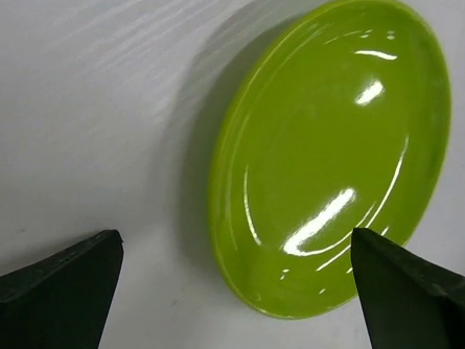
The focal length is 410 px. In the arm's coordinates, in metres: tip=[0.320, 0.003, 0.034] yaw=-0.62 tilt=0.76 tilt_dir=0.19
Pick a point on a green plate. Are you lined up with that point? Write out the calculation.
Green plate: pixel (331, 145)
Where the gripper would land if lowered straight down: (216, 226)
Offset right in the image ≈ 0.066 m
Offset up in the image ≈ 0.021 m
Image right, in the arm's axes = (cos(yaw), sin(yaw)) = (cos(-0.62), sin(-0.62)) = (0.814, -0.581)
Image up, in the arm's axes = (-sin(yaw), cos(yaw)) = (0.581, 0.814)
Move = offset right × image right + offset up × image up = 0.066 × (0.814, -0.581) + 0.021 × (0.581, 0.814) = (0.066, -0.021) m
Goal = tip + move = (0.320, 0.003) + (0.066, -0.021) = (0.386, -0.018) m
Length of the move = √(0.066² + (-0.021)²) = 0.069 m
Lined up (within 0.02 m)? 0.069 ≥ 0.02, so no
